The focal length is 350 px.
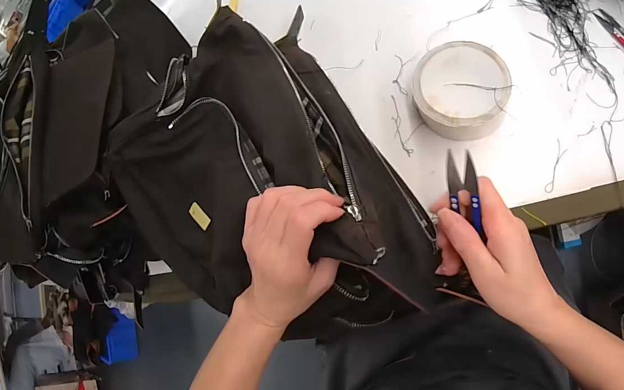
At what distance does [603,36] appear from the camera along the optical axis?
0.805ft

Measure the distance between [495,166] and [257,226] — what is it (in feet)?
0.715

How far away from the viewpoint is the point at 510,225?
20.7 cm

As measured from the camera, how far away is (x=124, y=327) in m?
1.328

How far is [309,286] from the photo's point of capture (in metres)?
0.268

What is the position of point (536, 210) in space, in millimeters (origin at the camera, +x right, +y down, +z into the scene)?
(201, 14, 262)

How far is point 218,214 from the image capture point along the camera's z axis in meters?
0.315

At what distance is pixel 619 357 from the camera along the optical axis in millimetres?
172

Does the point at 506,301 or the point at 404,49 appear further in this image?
the point at 404,49

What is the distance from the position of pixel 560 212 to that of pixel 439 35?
0.228 meters

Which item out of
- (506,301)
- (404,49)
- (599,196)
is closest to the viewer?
(506,301)

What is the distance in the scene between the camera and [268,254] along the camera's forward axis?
0.248 m

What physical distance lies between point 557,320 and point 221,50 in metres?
0.400

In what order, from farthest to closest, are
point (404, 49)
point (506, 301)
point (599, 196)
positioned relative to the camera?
1. point (404, 49)
2. point (599, 196)
3. point (506, 301)

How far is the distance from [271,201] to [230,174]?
2.83 inches

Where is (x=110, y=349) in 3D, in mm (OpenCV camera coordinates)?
(-983, 682, 1280)

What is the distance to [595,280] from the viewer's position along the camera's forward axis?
72.5 cm

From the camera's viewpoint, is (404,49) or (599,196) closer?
(599,196)

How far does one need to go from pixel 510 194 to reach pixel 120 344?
65.21 inches

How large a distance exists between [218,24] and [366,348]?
419 millimetres

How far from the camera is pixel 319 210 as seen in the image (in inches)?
9.56

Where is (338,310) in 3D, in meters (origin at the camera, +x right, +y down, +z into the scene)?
(0.021, 0.104, 0.300)
